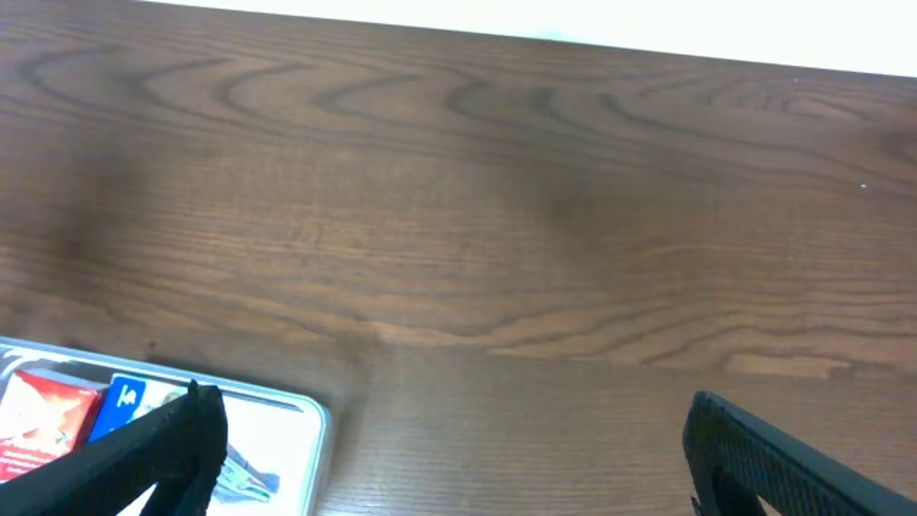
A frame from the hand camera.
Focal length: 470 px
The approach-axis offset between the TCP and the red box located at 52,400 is 0.199 metres.
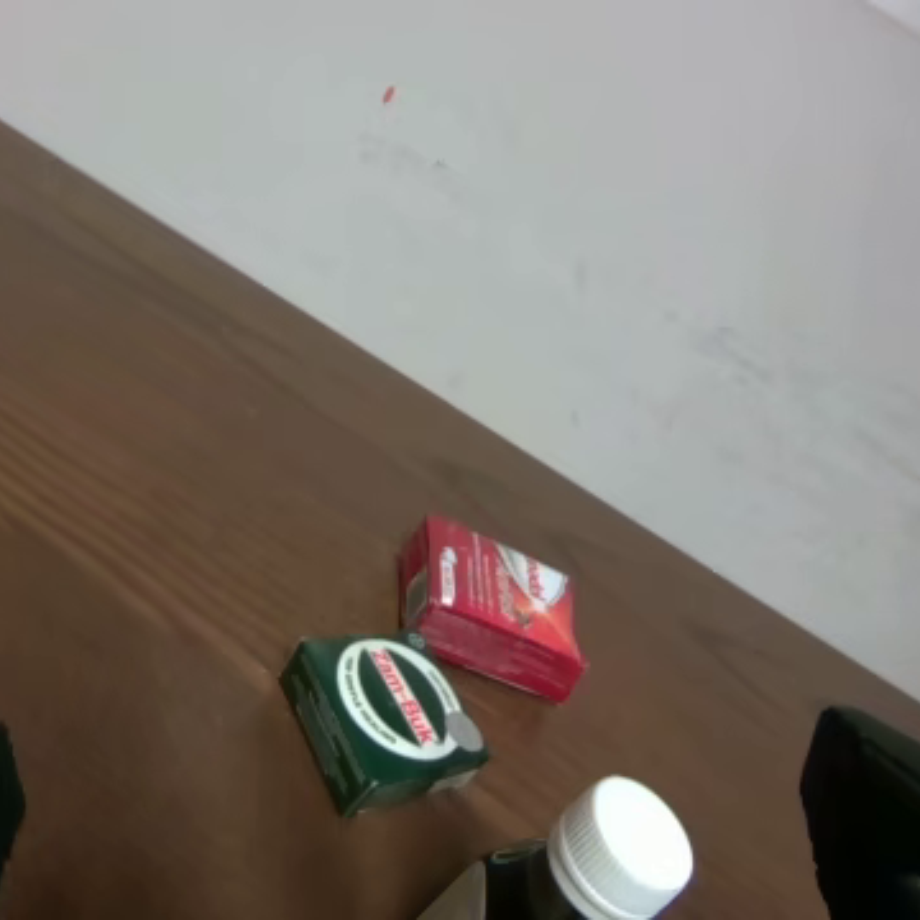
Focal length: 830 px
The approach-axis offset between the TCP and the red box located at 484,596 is 0.247 metres.
